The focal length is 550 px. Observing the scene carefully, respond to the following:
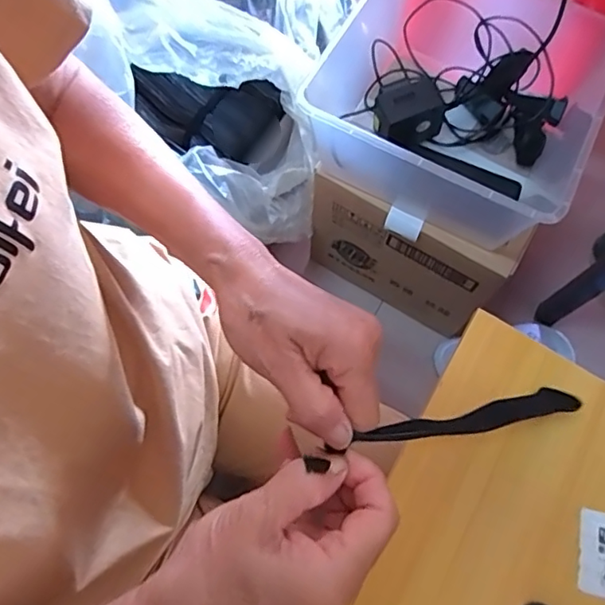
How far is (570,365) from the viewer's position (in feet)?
1.27

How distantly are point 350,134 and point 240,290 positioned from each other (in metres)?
0.33

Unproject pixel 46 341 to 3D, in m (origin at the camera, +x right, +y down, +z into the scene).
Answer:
(-0.113, 0.017, 0.251)

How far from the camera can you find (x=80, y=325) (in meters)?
0.27

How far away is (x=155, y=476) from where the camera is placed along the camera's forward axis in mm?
366

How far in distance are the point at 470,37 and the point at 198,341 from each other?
550 millimetres

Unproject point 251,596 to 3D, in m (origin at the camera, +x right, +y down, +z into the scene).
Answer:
(-0.020, 0.116, 0.229)

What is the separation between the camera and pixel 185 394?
0.41 metres

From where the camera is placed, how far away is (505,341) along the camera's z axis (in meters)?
0.40

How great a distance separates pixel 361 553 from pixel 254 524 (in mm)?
47

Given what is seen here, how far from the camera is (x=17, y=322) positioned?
0.23 m

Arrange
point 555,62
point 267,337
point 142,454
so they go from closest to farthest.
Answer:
point 267,337 → point 142,454 → point 555,62

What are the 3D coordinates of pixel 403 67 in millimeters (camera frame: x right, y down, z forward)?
(144, -333, 740)

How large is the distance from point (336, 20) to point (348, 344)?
71.4cm

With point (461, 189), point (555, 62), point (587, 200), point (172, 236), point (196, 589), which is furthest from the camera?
point (587, 200)

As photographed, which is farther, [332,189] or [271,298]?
[332,189]

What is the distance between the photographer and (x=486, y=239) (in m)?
0.65

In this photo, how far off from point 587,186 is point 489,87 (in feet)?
1.68

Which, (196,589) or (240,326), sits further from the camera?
(240,326)

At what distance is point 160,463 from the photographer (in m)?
0.37

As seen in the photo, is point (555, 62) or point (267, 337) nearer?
point (267, 337)

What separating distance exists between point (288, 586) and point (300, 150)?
68.5cm

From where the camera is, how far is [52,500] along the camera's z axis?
0.934 ft
